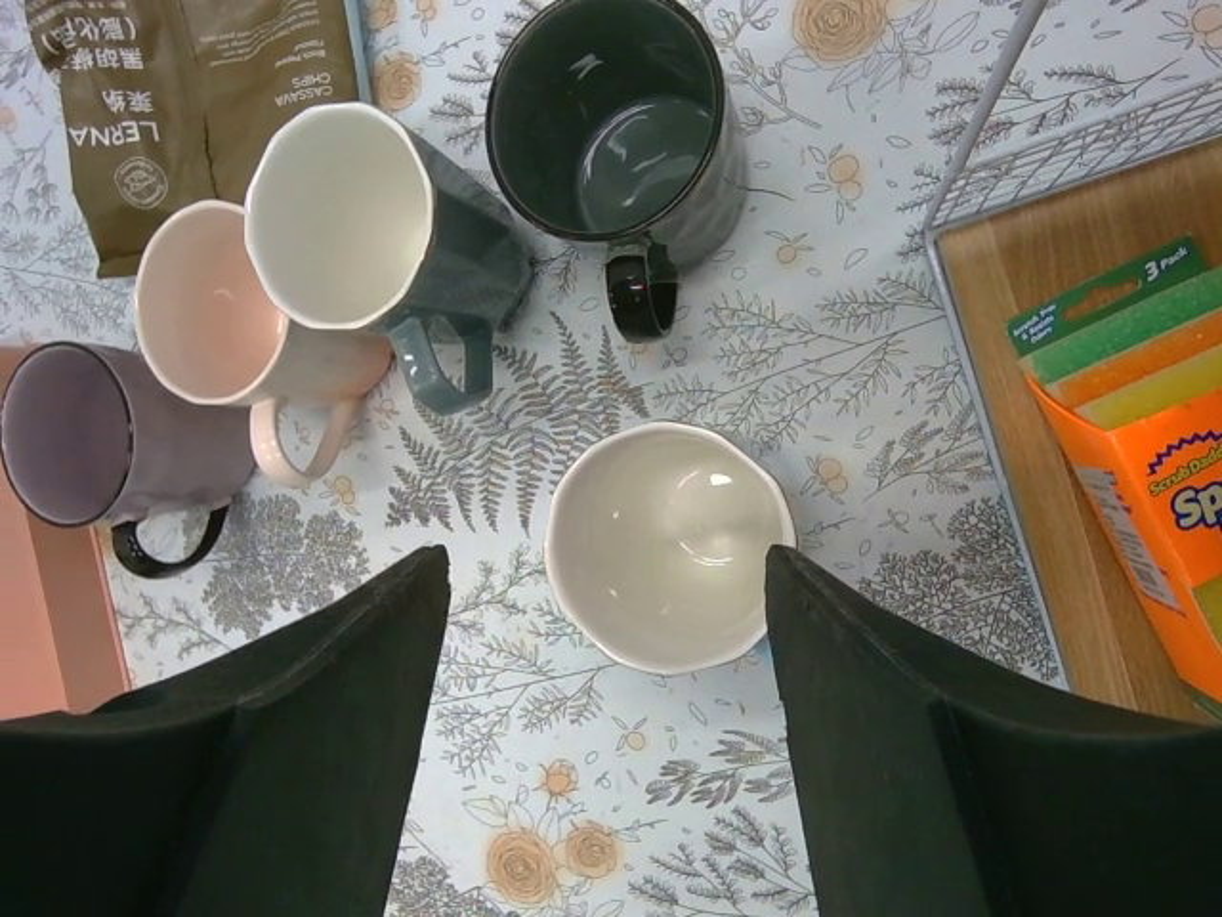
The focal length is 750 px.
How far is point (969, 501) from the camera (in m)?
0.315
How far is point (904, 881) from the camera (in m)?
0.079
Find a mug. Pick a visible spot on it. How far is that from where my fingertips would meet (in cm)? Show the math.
Where the fingertips would meet: pixel (604, 563), depth ≈ 14.9 cm
Mug: pixel (371, 234), depth ≈ 29.3 cm
Forward = object depth - fingertip depth = 29.3 - 14.9 = 14.4 cm
Right of the fingertips ≈ -9.3 cm
Down from the fingertips ≈ -11.0 cm
Straight-line distance = √(forward² + right² + down²) = √(14.4² + (-9.3)² + (-11.0)²) = 20.4 cm
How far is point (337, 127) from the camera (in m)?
0.274
